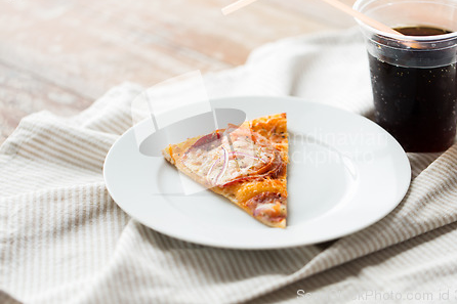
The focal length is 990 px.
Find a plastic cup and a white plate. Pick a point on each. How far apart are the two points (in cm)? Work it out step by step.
Plastic cup: at (419, 60), depth ≈ 76.0 cm
White plate: at (316, 180), depth ≈ 74.9 cm
Gap across the image ≈ 12.1 cm
Depth gap = 76.0 - 74.9 = 1.1 cm
Straight-line distance = sqrt(gap across the image^2 + depth gap^2) = sqrt(12.1^2 + 1.1^2) = 12.1 cm
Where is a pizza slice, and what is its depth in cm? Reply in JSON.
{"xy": [241, 166], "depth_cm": 74.8}
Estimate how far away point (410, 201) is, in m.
0.728
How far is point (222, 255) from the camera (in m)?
0.688
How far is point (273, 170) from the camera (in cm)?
74.3
